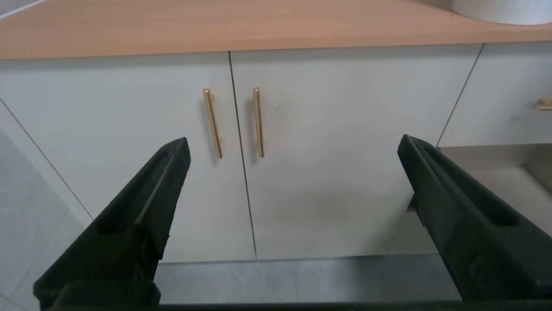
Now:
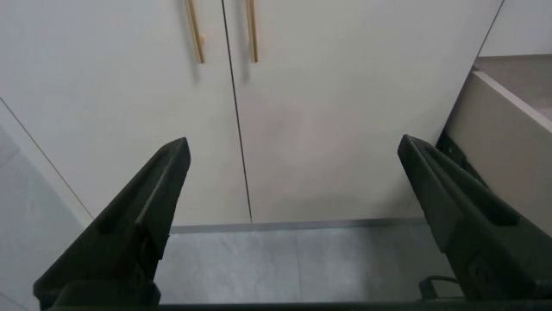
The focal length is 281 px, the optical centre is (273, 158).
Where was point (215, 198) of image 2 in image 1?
[226, 241]
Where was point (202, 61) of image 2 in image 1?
[220, 156]
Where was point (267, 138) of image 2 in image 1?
[270, 200]
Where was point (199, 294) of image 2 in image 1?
out of view
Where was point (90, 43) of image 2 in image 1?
[134, 141]
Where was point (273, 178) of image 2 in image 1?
[275, 227]
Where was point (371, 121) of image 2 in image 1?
[355, 188]
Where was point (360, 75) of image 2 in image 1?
[346, 159]
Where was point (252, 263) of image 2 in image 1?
[256, 291]
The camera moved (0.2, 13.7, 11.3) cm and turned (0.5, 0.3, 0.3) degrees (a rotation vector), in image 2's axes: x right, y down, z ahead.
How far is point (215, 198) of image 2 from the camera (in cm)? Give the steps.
Match in image 1: (226, 241)
Lens distortion: small
Corrected for the turn = (226, 241) rotated by (-0.5, -0.3, -0.3) degrees = (225, 244)
Parallax in y = 244 − 198 = 46 px
Pixels from centre = 244 − 158 = 86 px
Depth = (focal length × move down − pixels from centre × move ahead) ÷ parallax = (281 × 13.7 − 86 × 11.3) ÷ 46 = (3849.7 − 971.8) ÷ 46 = 2877.9 ÷ 46 = 62.6 cm
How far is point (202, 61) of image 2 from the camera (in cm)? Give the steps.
Match in image 1: (220, 156)
Lens distortion: small
Corrected for the turn = (220, 156) rotated by (-0.5, -0.3, -0.3) degrees = (218, 159)
Parallax in y = 159 − 61 = 98 px
Pixels from centre = 159 − 158 = 1 px
Depth = (focal length × move down − pixels from centre × move ahead) ÷ parallax = (281 × 13.7 − 1 × 11.3) ÷ 98 = (3849.7 − 11.3) ÷ 98 = 3838.4 ÷ 98 = 39.2 cm
